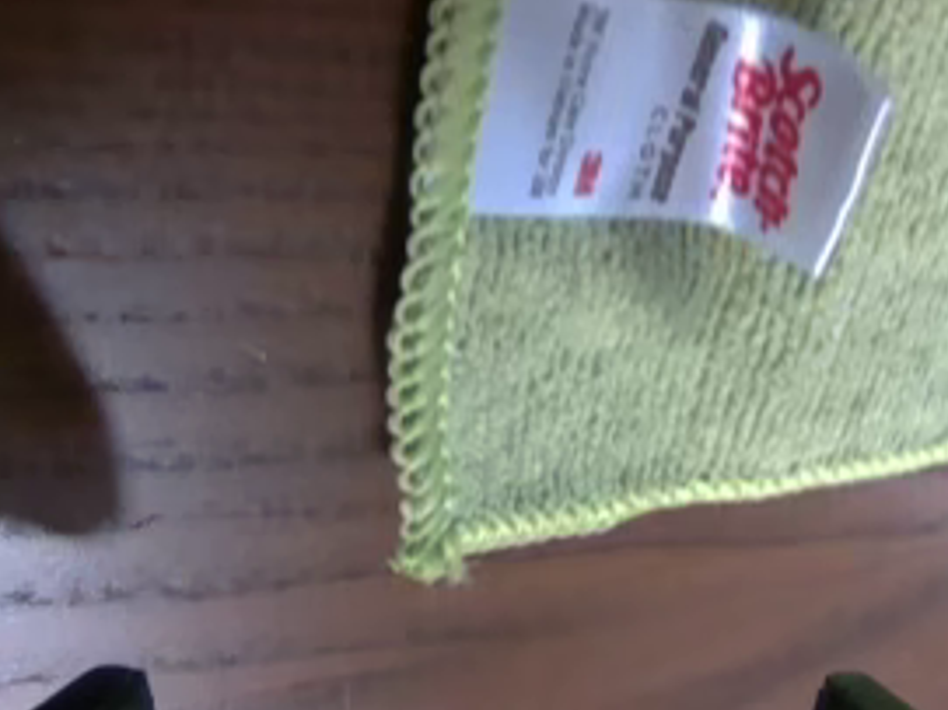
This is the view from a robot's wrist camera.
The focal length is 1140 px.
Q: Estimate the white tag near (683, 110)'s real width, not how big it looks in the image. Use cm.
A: I'd estimate 2.0 cm.
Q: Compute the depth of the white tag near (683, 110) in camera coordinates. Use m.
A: Close to 0.102 m.
